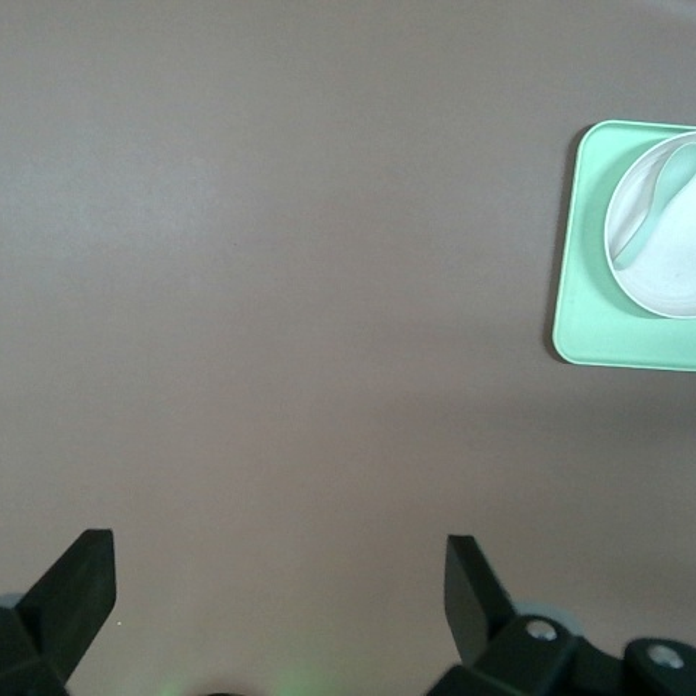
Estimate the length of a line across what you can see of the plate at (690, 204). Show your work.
Actual size ≈ 19.4 cm
Edge pixels: (690, 134), (690, 318)
Size in pixels = 318 - 134 = 184 px
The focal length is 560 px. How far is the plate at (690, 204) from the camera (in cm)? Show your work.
Distance from the camera = focal length * actual size / size in pixels = 560 * 19.4 / 184 = 59.0 cm
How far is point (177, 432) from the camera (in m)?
0.65
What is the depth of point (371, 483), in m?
0.67
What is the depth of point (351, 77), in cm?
59.2
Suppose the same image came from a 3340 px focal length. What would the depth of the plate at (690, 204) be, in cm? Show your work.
Distance from the camera = focal length * actual size / size in pixels = 3340 * 19.4 / 184 = 352.2 cm
